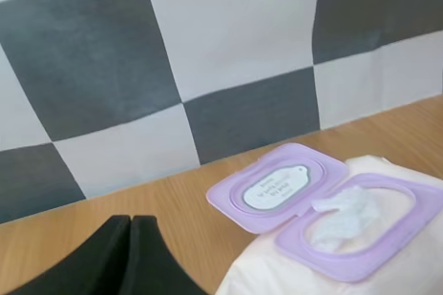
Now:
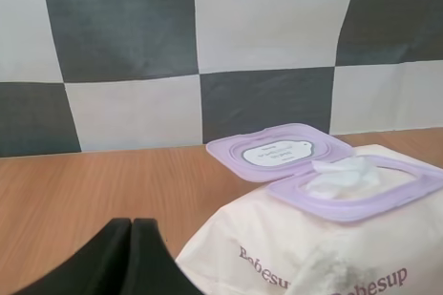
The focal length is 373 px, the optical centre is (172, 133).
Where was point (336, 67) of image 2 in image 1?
[315, 66]
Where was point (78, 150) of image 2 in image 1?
[83, 197]
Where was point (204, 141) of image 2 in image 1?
[202, 163]
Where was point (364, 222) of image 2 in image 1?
[371, 273]
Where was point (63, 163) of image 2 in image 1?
[71, 216]
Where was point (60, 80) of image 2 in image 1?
[48, 140]
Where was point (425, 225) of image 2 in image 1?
[428, 258]
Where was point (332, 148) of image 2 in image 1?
[327, 170]
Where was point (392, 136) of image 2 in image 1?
[381, 119]
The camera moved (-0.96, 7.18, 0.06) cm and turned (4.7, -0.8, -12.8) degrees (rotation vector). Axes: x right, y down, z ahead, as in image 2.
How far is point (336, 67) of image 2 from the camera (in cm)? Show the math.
In image 1: (315, 66)
Lens distortion: small
Corrected for the turn = (315, 66) rotated by (-4.7, 0.8, 12.8) degrees = (328, 130)
Parallax in y = 130 − 67 = 63 px
Pixels from centre = 130 − 133 = -3 px
Depth = (focal length × move down − pixels from centre × move ahead) / parallax = (373 × 7.18 − (-3) × 0.06) / 63 = (2678.14 − (-0.18)) / 63 = 2678.32 / 63 = 42.5 cm
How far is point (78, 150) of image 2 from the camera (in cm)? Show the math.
In image 1: (83, 197)
Lens distortion: small
Corrected for the turn = (83, 197) rotated by (-4.7, 0.8, 12.8) degrees = (72, 207)
Parallax in y = 207 − 150 = 57 px
Pixels from centre = 207 − 133 = 74 px
Depth = (focal length × move down − pixels from centre × move ahead) / parallax = (373 × 7.18 − 74 × 0.06) / 57 = (2678.14 − 4.44) / 57 = 2673.7 / 57 = 46.9 cm
